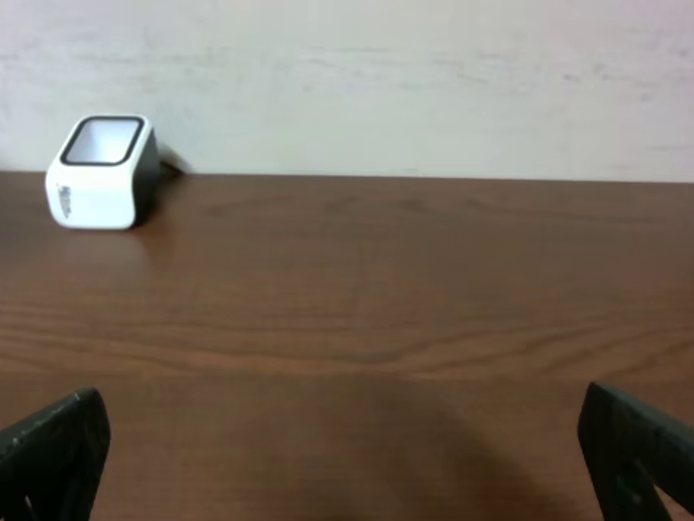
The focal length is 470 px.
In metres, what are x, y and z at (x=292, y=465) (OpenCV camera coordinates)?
(-0.031, 0.116, 0.264)

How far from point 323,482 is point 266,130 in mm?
433

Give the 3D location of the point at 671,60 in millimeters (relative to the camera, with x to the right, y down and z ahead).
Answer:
(366, -226, 530)

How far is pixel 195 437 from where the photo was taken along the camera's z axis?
277 millimetres

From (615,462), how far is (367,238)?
395mm

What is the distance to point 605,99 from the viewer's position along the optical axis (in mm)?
553

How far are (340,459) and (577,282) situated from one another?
271 mm

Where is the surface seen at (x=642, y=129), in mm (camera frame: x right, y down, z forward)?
(358, -159, 571)

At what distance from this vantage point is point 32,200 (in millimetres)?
533

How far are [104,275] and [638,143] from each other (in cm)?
61.9

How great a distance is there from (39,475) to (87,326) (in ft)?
1.063

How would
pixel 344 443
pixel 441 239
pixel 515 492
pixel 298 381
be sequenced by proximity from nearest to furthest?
pixel 515 492
pixel 344 443
pixel 298 381
pixel 441 239

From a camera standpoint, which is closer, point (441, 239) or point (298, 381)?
point (298, 381)

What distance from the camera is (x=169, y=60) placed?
0.532 meters

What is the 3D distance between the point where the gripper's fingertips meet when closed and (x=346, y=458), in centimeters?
19.0

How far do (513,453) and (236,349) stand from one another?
7.67 inches

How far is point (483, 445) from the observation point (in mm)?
278

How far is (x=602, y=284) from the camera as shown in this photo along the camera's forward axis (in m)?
0.415

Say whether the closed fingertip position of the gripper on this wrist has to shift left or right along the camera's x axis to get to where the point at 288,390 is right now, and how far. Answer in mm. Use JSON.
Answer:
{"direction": "left", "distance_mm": 36}

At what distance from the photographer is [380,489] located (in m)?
0.253

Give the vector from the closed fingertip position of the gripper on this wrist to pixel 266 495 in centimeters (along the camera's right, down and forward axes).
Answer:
(-4.1, 9.1, 15.4)

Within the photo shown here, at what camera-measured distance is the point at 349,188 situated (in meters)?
0.570

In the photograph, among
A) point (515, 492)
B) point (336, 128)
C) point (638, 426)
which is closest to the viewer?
point (638, 426)

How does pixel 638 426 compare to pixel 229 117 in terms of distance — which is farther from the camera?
pixel 229 117

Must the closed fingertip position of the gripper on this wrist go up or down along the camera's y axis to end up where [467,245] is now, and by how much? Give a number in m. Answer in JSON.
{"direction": "up", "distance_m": 0.049}

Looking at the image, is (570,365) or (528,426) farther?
(570,365)

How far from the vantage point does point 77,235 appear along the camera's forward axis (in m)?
0.469
